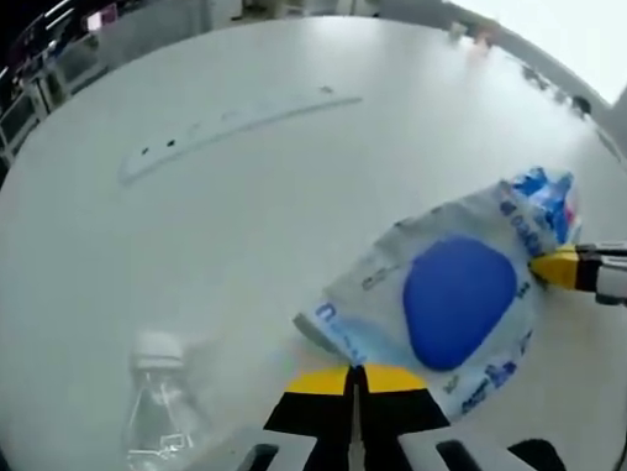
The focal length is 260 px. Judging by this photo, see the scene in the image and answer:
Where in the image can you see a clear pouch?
[447, 303]

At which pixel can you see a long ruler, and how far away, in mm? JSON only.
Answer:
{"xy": [232, 131], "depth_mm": 251}

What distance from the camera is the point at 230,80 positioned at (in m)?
0.324

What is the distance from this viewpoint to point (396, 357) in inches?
5.07

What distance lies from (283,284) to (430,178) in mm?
166

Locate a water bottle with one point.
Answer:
(162,425)

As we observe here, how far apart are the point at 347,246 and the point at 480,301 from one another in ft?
0.336

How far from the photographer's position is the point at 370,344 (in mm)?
129

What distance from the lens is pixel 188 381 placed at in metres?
0.128

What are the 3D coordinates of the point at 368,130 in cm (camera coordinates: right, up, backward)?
(5.6, 11.3, -26.0)

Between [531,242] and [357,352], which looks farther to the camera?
[531,242]

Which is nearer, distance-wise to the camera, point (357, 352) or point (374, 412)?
point (374, 412)

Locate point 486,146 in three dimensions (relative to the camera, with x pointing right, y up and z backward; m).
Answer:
(0.220, 0.122, -0.273)

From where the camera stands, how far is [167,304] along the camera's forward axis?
0.154 metres

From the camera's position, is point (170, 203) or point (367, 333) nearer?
point (367, 333)

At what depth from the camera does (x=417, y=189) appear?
0.711 feet

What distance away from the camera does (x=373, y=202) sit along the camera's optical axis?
20.5 cm

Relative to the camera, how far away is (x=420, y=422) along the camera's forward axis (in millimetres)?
59

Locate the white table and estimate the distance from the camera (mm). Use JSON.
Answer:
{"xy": [299, 214], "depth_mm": 196}

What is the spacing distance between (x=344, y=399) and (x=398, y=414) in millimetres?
21

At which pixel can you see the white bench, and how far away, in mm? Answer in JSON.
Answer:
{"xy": [237, 221], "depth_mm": 190}

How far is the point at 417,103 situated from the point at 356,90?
87mm
